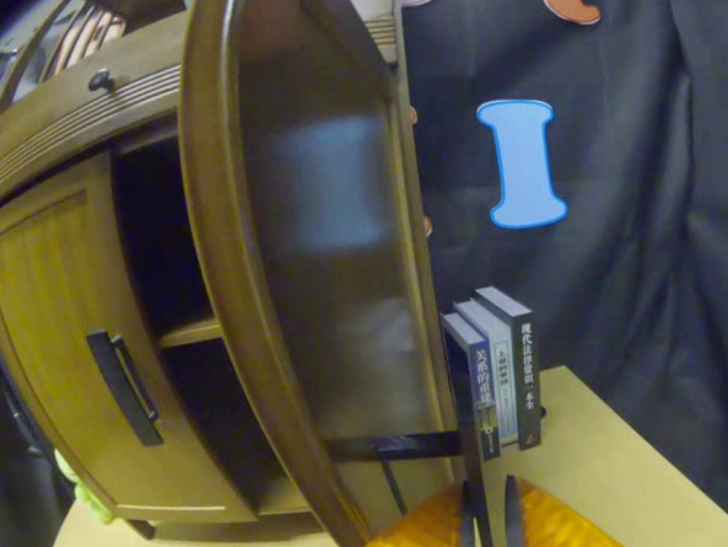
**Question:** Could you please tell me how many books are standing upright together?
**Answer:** Three books

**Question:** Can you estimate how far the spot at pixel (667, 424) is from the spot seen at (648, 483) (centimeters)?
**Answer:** 68.4

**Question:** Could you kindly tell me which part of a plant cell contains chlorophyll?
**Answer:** The chloroplast

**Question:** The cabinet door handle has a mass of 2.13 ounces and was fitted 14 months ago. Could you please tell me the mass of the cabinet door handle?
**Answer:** The cabinet door handle has a mass of 2.13 ounces.

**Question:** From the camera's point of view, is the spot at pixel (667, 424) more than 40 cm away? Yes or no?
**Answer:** yes

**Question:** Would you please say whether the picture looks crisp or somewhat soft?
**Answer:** The picture looks somewhat soft, with fine details a little blurred.

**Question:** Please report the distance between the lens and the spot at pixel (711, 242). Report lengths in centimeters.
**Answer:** 66.4

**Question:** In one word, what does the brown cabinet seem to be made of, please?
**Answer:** Wood

